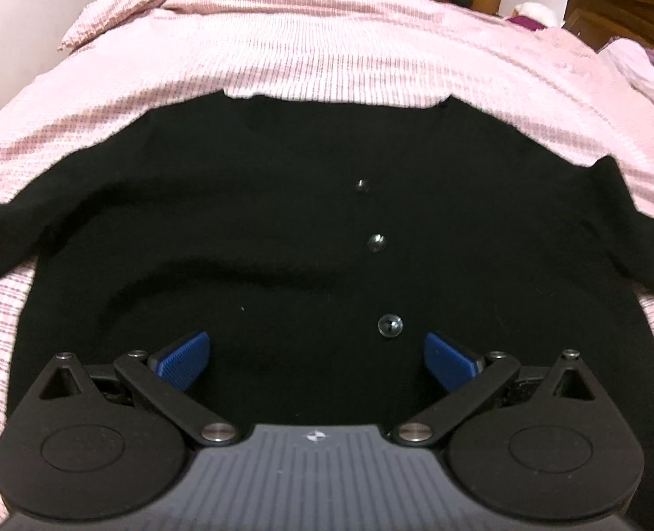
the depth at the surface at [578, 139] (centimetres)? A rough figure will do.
32
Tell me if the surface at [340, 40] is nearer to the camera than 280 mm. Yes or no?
no
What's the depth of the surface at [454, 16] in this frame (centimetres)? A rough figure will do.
76
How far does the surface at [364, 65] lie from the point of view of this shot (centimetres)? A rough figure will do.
38
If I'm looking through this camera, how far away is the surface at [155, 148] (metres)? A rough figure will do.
0.24
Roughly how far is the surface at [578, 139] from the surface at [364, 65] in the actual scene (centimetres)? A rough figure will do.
31
